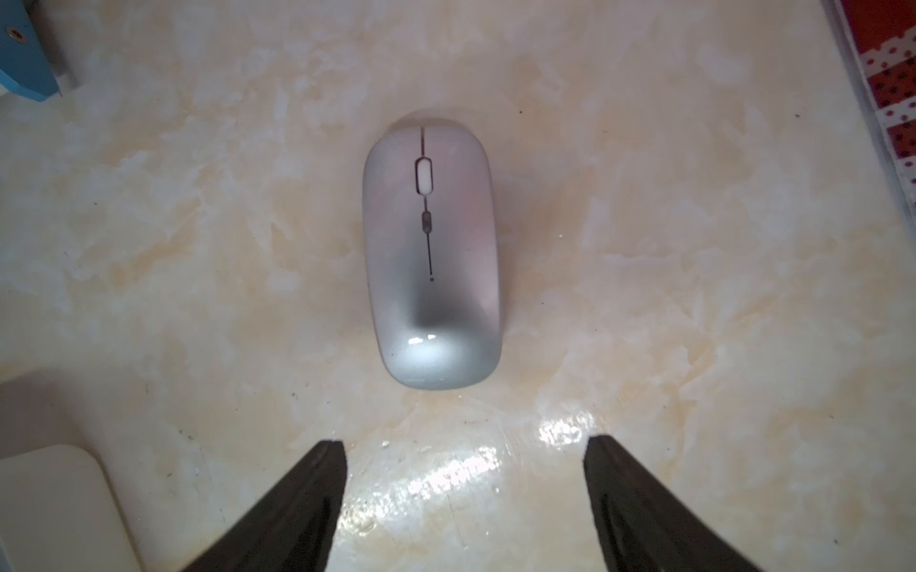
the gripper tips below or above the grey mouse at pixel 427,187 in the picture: below
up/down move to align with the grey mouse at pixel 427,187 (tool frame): 6 cm up
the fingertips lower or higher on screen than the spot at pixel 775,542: higher
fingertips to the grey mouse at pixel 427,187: 10 cm
